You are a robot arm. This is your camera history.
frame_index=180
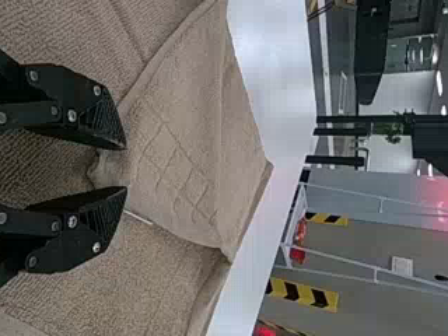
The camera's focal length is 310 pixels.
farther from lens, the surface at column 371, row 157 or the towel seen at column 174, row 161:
The surface at column 371, row 157
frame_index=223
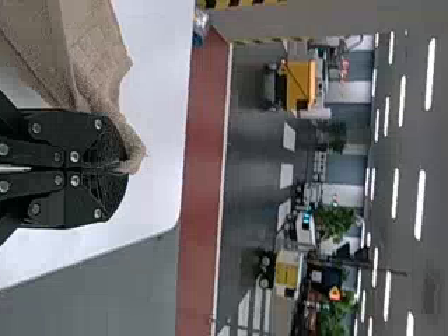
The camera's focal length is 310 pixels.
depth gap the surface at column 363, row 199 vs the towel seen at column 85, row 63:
46 ft
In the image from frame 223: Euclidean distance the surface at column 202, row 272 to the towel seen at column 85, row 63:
9 ft
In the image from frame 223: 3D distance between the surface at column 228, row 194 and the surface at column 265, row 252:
8 ft
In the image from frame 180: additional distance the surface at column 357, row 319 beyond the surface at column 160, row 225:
6 ft
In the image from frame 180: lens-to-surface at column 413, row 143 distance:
6 ft
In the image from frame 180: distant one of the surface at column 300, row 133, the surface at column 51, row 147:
The surface at column 300, row 133
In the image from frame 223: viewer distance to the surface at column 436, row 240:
15 ft
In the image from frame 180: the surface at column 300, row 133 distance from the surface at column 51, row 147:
2 ft
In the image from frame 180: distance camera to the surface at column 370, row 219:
8 ft
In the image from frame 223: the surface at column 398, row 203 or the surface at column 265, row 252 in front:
The surface at column 265, row 252
